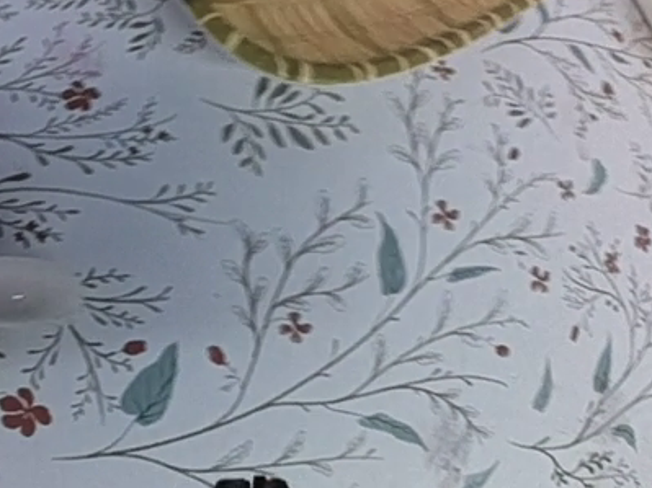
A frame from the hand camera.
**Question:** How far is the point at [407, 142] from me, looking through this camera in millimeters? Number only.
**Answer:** 251

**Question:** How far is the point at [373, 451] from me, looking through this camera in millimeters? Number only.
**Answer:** 220

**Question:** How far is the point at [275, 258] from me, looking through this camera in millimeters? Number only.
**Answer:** 220

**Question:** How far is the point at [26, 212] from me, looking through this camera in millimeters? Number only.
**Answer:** 188

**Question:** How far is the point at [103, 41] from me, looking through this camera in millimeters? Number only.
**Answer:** 210

